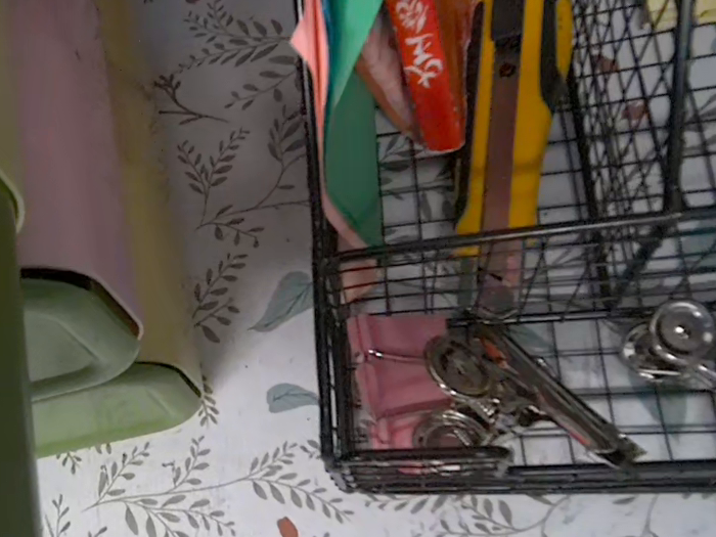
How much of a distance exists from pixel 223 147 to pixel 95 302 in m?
0.179

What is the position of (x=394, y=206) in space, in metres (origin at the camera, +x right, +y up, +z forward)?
(0.011, 0.024, 0.311)

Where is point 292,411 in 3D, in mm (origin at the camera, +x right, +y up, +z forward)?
(-28, -54, 279)

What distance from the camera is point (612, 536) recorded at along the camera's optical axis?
260 mm

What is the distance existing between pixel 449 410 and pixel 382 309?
50 millimetres

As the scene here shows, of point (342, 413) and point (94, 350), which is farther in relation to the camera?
point (342, 413)

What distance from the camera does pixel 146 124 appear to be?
0.277 m

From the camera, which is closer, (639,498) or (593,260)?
(639,498)

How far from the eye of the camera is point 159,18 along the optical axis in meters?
0.360

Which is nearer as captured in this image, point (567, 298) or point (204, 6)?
point (567, 298)

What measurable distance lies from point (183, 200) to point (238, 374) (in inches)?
3.37

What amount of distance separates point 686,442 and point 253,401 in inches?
5.84

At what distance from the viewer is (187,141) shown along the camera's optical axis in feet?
1.091

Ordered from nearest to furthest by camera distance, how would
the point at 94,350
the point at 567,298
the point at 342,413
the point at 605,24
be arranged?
the point at 94,350, the point at 342,413, the point at 567,298, the point at 605,24

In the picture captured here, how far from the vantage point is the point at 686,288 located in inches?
11.33

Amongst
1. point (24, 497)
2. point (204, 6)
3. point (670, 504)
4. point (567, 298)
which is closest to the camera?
point (24, 497)

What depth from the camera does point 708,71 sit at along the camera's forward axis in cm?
32.5

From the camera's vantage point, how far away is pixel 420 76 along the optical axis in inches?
10.37

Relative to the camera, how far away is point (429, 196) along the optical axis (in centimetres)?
31.2

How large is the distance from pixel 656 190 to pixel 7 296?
259 millimetres

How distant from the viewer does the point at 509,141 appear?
0.294m

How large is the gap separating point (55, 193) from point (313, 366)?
15.5 cm

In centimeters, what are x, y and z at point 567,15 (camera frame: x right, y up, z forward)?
(7.4, 9.0, 31.5)
